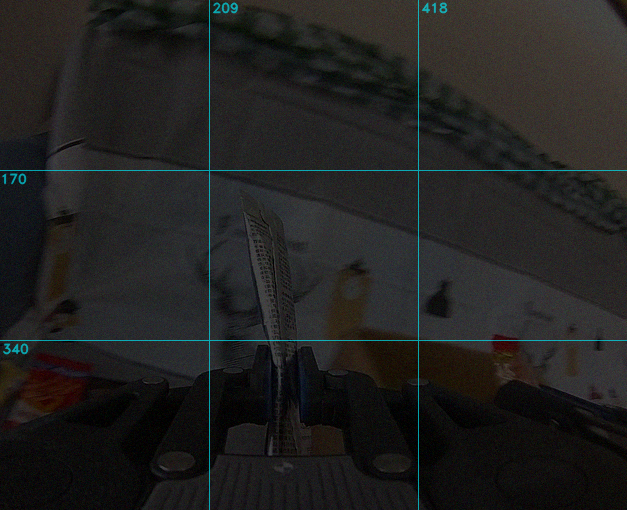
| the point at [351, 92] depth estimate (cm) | 51.3 |
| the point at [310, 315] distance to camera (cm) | 53.2 |
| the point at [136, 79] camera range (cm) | 42.4 |
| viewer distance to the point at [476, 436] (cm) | 6.5 |
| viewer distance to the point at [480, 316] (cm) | 63.0 |
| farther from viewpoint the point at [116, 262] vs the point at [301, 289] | point at [301, 289] |
